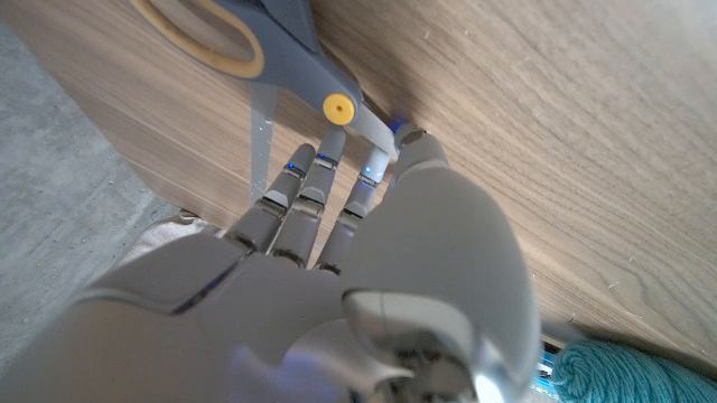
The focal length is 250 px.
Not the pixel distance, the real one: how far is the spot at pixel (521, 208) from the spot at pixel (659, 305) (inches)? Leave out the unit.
5.1
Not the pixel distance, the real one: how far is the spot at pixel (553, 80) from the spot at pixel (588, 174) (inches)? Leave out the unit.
1.9
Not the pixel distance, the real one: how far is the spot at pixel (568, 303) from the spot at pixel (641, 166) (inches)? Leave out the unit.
5.7
